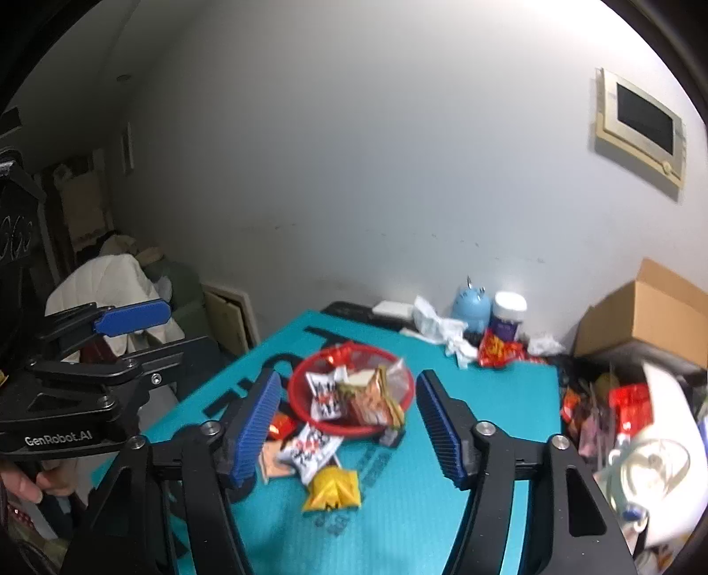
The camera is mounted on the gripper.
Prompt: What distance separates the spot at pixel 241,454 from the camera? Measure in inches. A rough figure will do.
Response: The spot at pixel 241,454 sits about 3in away.

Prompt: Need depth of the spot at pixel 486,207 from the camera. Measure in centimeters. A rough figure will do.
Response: Close to 46cm.

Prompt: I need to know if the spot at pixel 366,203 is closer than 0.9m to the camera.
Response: yep

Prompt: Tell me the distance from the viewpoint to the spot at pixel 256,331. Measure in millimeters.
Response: Estimated at 1087mm.

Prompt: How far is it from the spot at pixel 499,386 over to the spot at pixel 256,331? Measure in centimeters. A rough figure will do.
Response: Close to 94cm.

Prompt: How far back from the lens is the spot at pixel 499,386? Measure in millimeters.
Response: 397mm.

